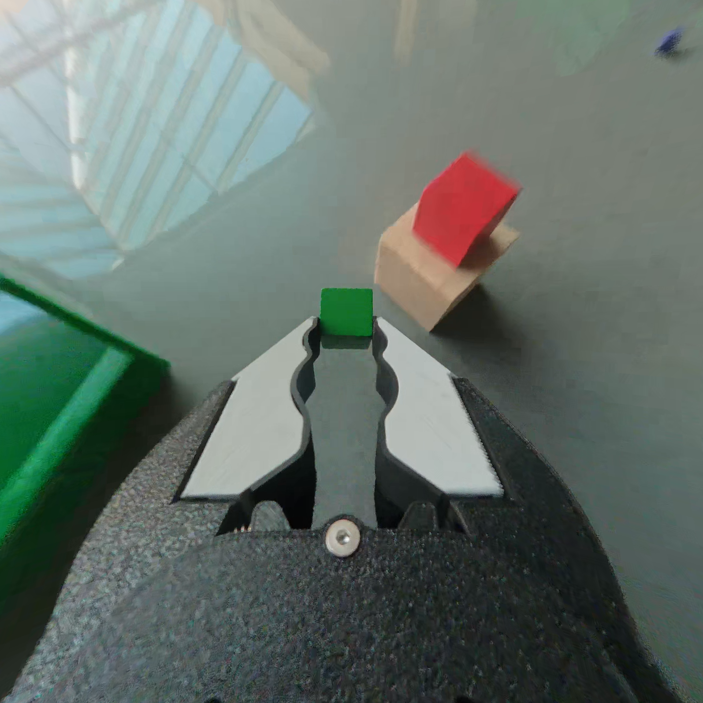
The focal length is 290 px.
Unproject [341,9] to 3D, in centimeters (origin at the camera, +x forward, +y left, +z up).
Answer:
(26.2, 0.9, 30.4)

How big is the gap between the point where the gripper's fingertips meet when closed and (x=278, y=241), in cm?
10.2

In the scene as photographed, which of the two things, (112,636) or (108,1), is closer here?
(112,636)

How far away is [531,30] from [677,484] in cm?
36.0

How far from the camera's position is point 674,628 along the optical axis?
0.152 m

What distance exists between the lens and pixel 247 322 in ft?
0.650

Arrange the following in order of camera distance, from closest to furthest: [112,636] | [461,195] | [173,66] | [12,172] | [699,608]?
[112,636], [461,195], [699,608], [12,172], [173,66]

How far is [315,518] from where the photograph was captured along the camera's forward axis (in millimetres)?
170

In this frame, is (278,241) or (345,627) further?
(278,241)

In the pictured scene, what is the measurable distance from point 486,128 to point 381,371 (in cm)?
23.8

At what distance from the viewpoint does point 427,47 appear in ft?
0.819

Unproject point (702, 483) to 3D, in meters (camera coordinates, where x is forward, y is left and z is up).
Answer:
(0.168, -0.200, -0.075)

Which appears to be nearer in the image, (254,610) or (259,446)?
(254,610)

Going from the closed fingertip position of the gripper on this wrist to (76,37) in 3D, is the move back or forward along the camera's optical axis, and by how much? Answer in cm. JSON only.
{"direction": "forward", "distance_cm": 11.0}

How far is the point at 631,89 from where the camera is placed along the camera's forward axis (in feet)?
0.768

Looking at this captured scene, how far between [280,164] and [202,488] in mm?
238

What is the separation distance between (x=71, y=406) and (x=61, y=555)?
0.102 m

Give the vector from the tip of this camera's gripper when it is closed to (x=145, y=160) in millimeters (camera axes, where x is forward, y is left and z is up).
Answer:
(78, 161, 135)

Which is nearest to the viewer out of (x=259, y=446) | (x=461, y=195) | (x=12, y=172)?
(x=259, y=446)

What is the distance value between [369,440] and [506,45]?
13.40 inches

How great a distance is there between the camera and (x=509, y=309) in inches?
7.70

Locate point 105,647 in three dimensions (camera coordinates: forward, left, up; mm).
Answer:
(40, 34, -40)

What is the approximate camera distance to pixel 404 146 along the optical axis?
228 mm

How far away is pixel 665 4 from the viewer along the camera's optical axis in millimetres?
254

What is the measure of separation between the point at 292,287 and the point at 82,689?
18.7 centimetres

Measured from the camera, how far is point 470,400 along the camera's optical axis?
0.287 feet

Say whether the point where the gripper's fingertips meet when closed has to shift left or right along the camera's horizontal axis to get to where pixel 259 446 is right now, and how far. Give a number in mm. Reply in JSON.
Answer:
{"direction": "left", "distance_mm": 23}
